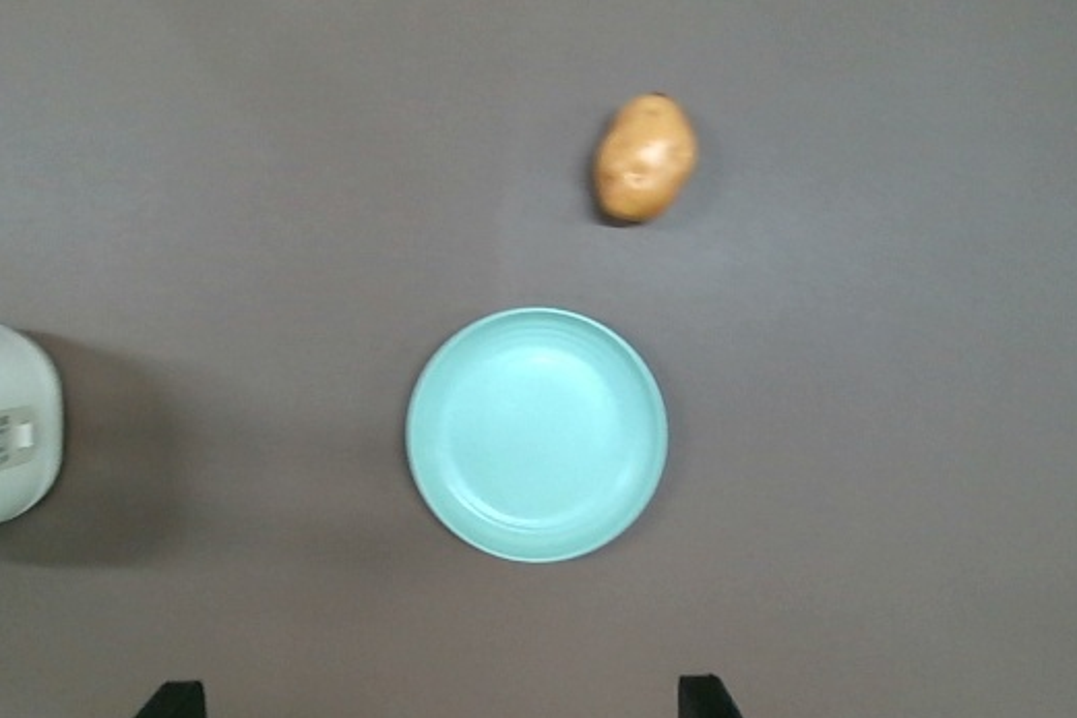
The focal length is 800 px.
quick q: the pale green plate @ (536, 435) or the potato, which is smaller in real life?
potato
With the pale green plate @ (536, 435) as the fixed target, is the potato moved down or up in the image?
down
